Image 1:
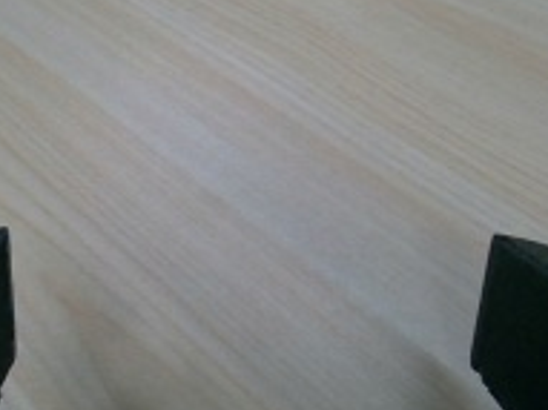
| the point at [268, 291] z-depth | 12.6 cm. |
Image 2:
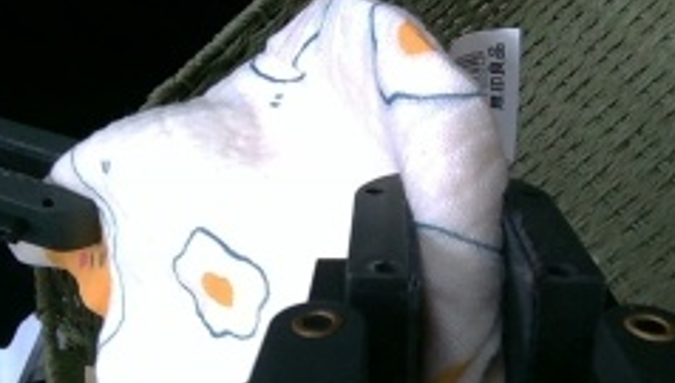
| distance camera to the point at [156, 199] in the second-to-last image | 13.8 cm. |
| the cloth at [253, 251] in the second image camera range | 13.0 cm. |
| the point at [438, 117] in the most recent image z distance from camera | 9.6 cm. |
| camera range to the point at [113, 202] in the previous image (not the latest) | 13.7 cm. |
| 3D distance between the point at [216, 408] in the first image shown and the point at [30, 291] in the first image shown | 4.7 cm. |
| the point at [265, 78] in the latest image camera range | 17.3 cm. |
